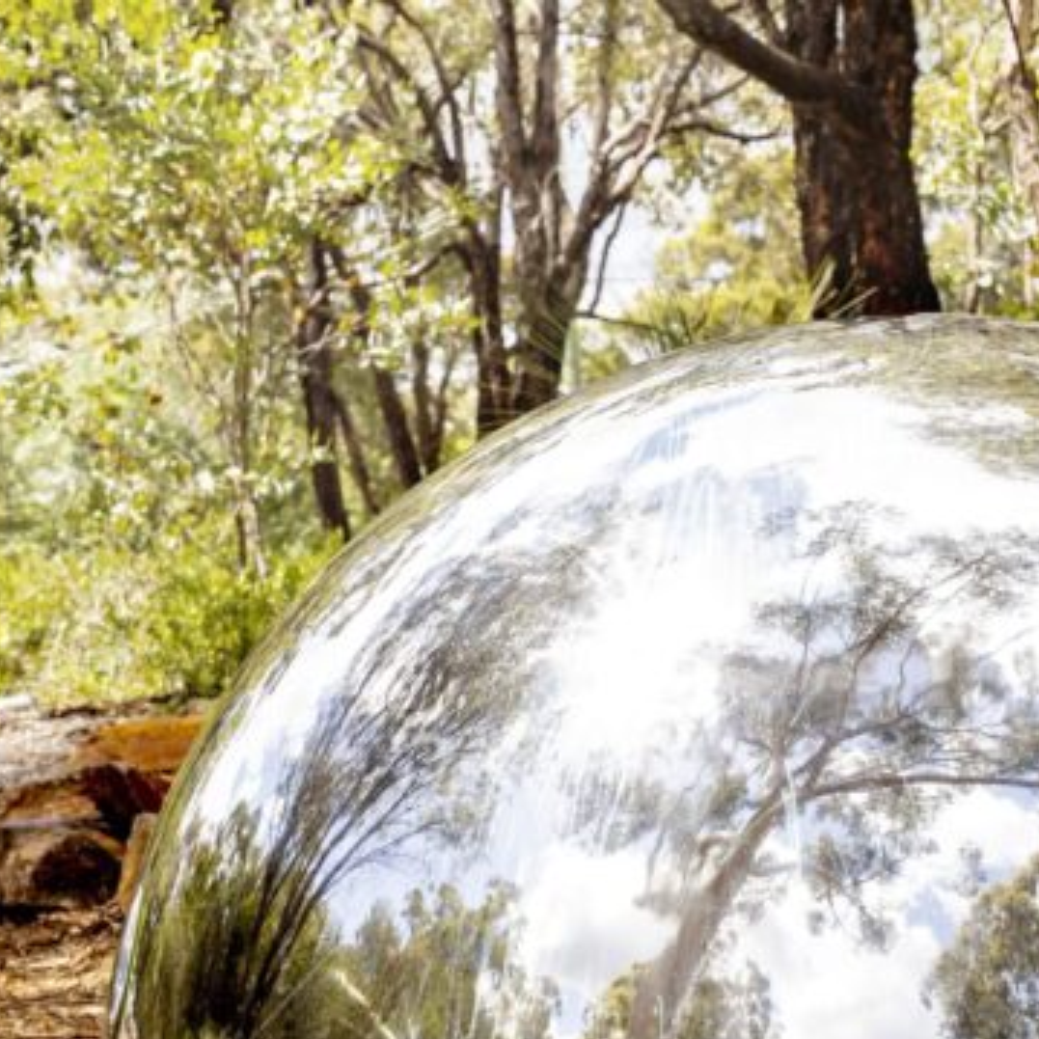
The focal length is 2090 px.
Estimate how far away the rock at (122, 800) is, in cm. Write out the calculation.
Edges: (79, 770), (129, 833)
True size: about 31.6 cm
Apparent size = sqrt((129 - 79)^2 + (833 - 770)^2) = 80 px
Depth = focal length * true size / apparent size = 2090 * 31.6 / 80 = 825.5 cm
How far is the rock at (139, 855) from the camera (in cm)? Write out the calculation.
Edges: (149, 812), (118, 907)
True size: about 33.4 cm
Apparent size = sqrt((149 - 118)^2 + (907 - 812)^2) = 100 px
Depth = focal length * true size / apparent size = 2090 * 33.4 / 100 = 698.1 cm
